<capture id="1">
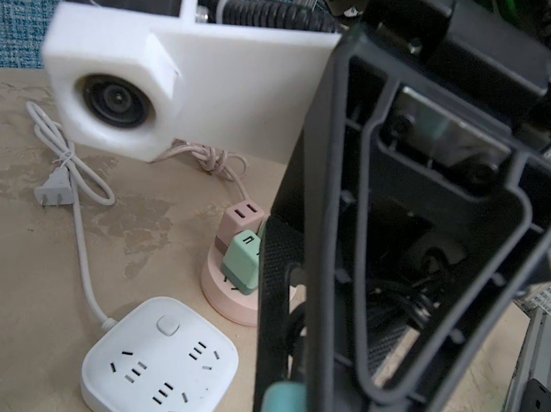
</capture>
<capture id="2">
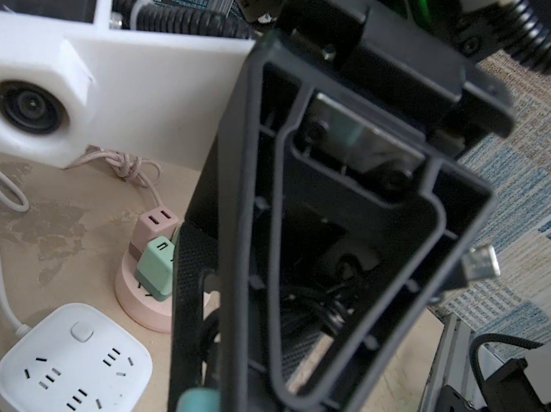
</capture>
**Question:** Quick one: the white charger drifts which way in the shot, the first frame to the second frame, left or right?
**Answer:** left

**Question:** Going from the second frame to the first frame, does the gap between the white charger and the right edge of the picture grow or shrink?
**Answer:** shrink

